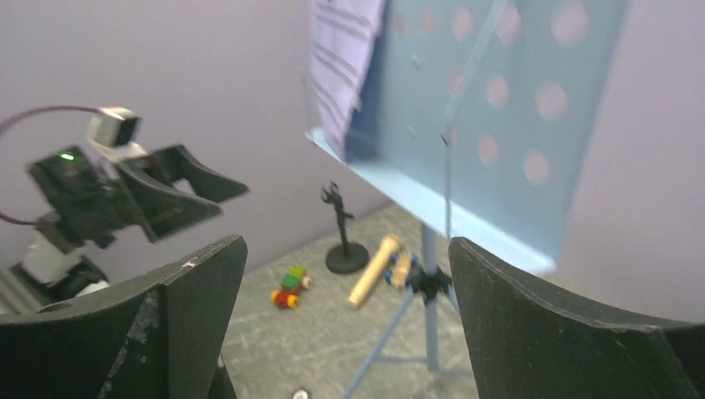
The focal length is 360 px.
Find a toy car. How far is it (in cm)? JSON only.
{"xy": [297, 282], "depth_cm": 85.8}
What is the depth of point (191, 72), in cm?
74.7
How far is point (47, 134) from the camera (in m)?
0.671
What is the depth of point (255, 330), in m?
0.799
